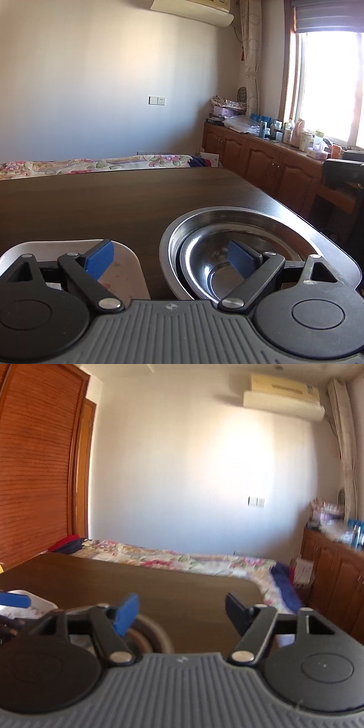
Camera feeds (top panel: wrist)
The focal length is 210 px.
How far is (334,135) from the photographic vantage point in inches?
55.48

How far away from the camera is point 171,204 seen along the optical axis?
14.19 inches

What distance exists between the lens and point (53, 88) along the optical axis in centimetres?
158.5

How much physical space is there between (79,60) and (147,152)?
1239mm

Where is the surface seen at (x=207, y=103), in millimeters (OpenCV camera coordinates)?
(297, -913, 2289)

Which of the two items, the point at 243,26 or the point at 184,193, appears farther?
the point at 243,26

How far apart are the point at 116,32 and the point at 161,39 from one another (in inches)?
19.05

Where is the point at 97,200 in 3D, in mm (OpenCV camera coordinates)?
(-146, 32, 340)

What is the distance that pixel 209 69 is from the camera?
7.018ft

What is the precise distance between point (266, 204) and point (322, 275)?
356 millimetres

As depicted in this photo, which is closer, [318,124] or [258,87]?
[318,124]

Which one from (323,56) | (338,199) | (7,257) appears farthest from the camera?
(323,56)

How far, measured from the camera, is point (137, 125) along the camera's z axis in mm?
2088

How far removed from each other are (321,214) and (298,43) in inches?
64.52

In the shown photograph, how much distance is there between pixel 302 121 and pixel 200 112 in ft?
3.920

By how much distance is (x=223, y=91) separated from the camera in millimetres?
2306

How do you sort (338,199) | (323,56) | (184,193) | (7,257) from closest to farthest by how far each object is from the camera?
1. (7,257)
2. (184,193)
3. (338,199)
4. (323,56)

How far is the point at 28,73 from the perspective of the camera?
1.404m

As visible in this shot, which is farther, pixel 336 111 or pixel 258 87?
pixel 258 87

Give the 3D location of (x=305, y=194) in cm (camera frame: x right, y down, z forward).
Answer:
(81.8, 6.8, 120.9)

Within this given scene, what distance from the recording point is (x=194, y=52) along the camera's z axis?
1997 mm

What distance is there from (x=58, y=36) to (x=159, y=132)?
1.545 m

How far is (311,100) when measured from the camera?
1.582 metres
